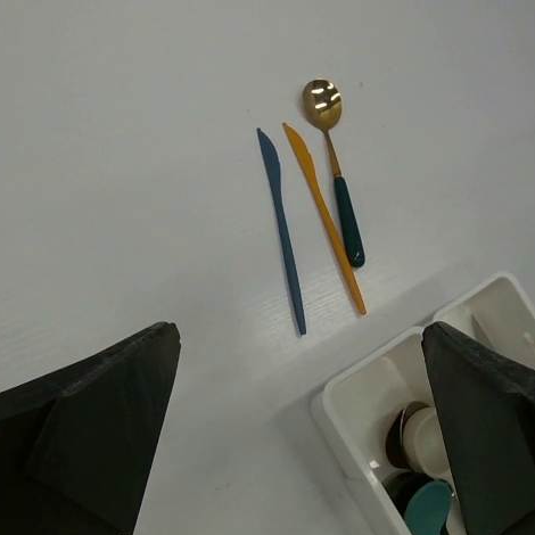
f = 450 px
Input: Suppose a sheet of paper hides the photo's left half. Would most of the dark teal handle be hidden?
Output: No
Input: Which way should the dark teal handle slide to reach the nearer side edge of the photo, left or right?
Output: Right
